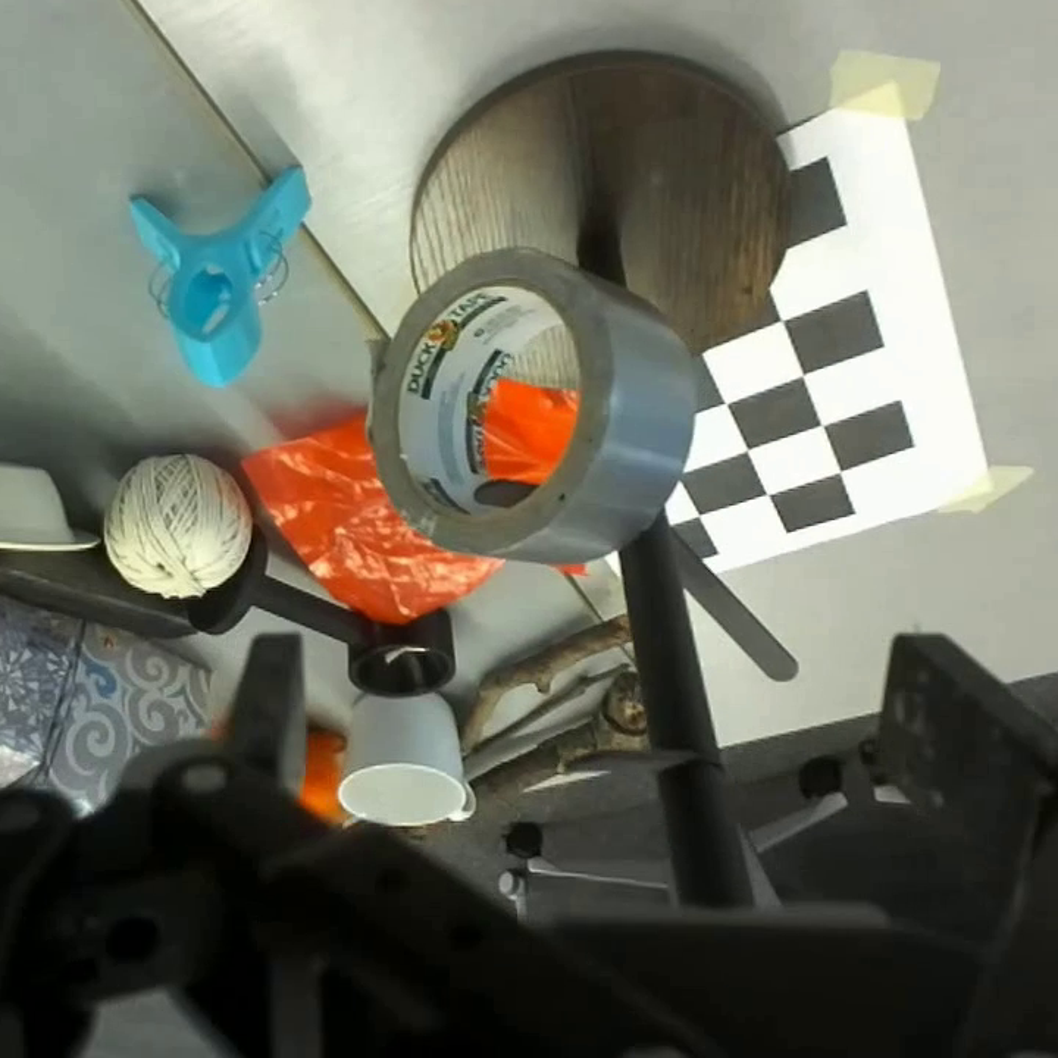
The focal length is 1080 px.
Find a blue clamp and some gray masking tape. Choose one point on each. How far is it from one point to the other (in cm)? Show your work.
Blue clamp: pixel (222, 266), depth ≈ 44.3 cm
Gray masking tape: pixel (516, 296), depth ≈ 37.0 cm
Offset across the image ≈ 11.5 cm
Depth offset = 44.3 - 37.0 = 7.3 cm
Distance = √(offset across the image² + depth offset²) = √(11.5² + 7.3²) = 13.6 cm
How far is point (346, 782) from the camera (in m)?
0.74
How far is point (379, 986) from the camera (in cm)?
8.3
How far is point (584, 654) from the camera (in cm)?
70.6
